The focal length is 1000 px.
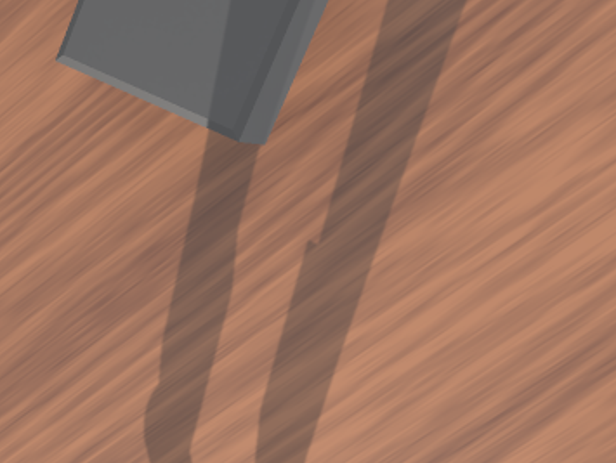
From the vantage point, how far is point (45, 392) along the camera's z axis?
166 mm

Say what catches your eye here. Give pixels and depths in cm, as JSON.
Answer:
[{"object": "block", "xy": [200, 6], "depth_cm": 13.1}]

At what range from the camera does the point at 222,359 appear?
0.163 metres

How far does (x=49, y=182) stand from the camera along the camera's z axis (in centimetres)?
16.4

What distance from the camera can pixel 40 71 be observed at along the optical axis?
16.3 centimetres

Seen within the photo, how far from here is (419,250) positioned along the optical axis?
0.520ft

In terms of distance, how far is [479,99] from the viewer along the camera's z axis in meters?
0.156

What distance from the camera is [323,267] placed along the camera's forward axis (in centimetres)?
16.0
